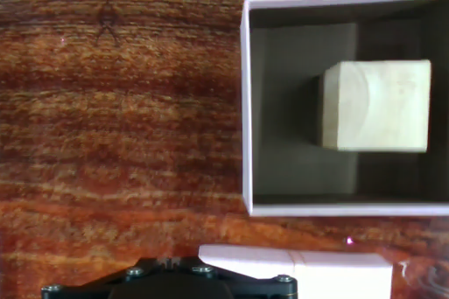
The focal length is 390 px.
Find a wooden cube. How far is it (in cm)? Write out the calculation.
Position in the image: (375, 91)
Opposite edges: (375, 150), (376, 61)
Size in pixels = sqrt((376 - 375)**2 + (150 - 61)**2) = 89 px
Real size ~ 6.4 cm
Distance = focal length * real size / size in pixels = 390 * 6.4 / 89 = 28.0 cm
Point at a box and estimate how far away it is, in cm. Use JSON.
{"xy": [305, 179], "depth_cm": 35.4}
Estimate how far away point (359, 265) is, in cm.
33.4
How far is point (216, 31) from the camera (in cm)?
34.1
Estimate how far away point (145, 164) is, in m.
0.356
